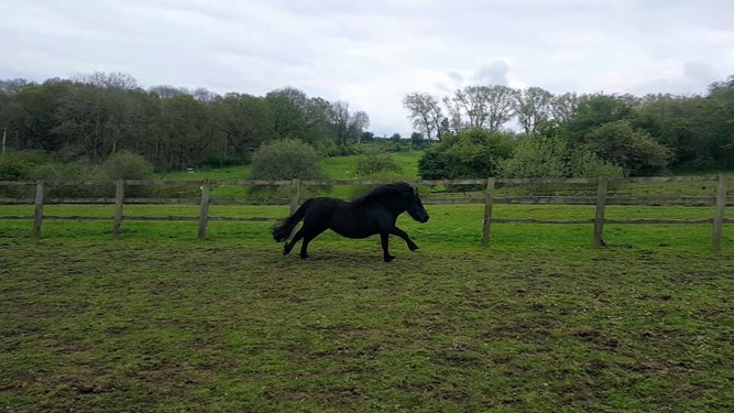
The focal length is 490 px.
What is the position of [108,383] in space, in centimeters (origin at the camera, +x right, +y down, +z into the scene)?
(-188, 129, 357)

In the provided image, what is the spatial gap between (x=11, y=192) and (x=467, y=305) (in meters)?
30.3

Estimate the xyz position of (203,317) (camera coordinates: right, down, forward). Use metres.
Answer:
(-1.77, 1.20, 5.27)

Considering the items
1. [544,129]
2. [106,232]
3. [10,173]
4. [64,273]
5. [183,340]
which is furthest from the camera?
[544,129]

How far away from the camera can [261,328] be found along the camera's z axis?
15.9ft

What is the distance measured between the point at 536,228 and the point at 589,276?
5408 mm

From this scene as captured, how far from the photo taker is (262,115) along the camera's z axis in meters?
56.0

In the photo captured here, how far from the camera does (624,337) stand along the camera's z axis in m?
4.42

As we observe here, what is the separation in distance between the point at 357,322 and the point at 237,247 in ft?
19.7

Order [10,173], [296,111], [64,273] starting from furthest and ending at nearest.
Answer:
1. [296,111]
2. [10,173]
3. [64,273]

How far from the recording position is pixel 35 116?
46.9 metres

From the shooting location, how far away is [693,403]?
3.15 meters

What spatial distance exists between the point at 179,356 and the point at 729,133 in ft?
137

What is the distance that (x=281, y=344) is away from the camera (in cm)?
438

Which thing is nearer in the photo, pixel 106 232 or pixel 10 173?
pixel 106 232

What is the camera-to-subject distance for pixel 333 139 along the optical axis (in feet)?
244

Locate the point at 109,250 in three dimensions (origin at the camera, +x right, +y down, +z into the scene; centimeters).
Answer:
(-525, 90, 998)

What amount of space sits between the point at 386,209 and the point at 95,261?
17.3 feet

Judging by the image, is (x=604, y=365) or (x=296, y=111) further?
(x=296, y=111)

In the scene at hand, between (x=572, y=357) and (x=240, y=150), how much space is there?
5689cm

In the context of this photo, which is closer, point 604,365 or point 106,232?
point 604,365

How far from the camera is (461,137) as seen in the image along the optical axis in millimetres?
46128

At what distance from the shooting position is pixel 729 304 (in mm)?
5346
